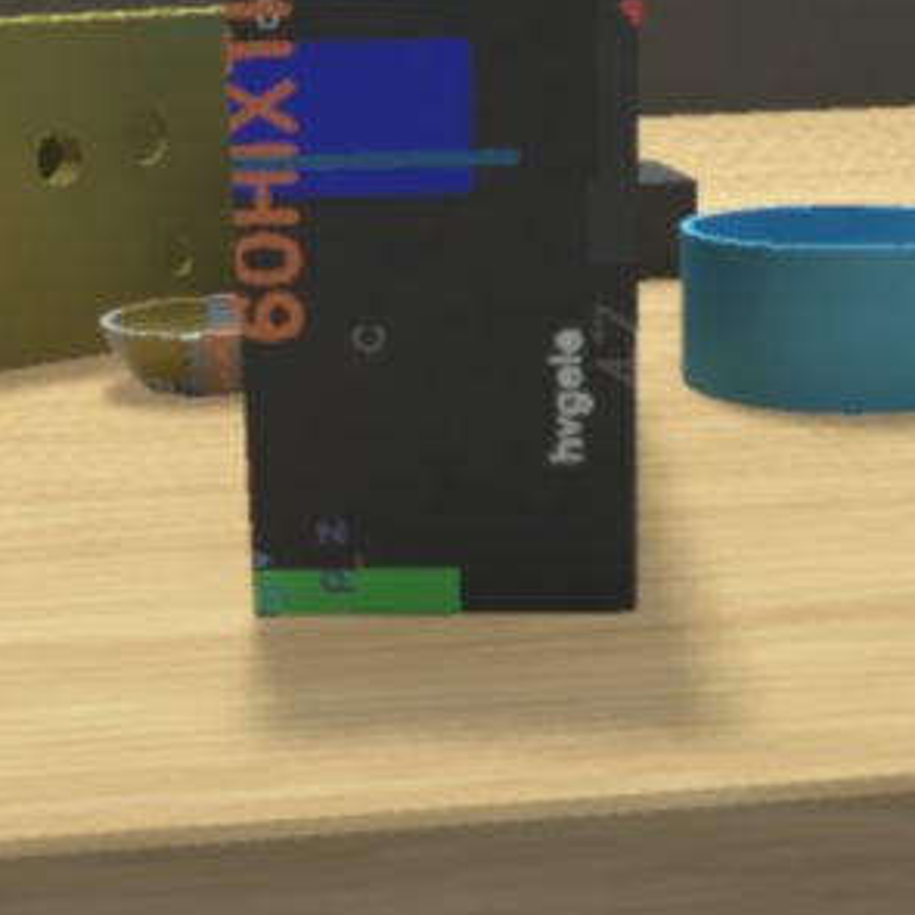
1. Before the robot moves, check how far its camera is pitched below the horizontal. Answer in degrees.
approximately 15°
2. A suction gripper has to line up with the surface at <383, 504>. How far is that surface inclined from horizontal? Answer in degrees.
approximately 90°
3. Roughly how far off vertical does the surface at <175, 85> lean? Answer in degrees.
approximately 0°
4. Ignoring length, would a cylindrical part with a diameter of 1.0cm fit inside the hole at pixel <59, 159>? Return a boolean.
true
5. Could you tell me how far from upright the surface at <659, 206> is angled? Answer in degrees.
approximately 0°
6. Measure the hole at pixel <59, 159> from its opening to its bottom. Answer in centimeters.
approximately 1.4cm
